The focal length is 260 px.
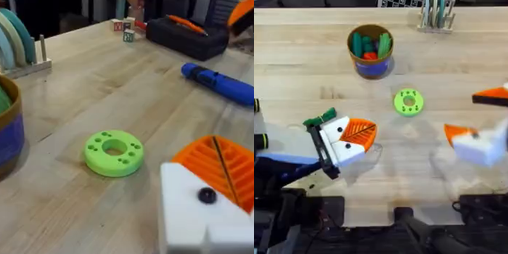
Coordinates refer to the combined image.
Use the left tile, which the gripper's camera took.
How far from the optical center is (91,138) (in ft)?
1.343

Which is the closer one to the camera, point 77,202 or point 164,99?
point 77,202

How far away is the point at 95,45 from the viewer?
0.787 m

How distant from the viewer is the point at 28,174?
367 millimetres

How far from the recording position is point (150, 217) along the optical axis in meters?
0.328

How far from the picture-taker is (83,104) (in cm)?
52.1

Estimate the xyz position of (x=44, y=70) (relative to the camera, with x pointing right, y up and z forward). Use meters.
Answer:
(-0.188, 0.130, 0.623)

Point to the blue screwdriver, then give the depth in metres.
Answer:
(222, 83), 0.588 metres

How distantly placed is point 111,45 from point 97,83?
9.91 inches

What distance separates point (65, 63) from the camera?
2.184 feet

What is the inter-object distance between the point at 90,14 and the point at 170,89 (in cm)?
234.9

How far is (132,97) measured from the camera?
0.565m

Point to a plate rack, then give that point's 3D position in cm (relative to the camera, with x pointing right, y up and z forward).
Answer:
(7, 41), at (-22.5, 16.3, 52.6)

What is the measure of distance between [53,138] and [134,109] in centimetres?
17.0

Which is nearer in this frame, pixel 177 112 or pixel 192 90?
pixel 177 112

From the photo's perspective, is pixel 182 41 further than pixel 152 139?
Yes

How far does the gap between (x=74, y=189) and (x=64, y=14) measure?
2.395 metres

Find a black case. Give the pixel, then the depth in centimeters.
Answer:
(187,36), 77.6 centimeters

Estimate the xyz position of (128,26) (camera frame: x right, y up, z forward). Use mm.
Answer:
(5, 350, 929)

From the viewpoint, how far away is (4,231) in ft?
0.977
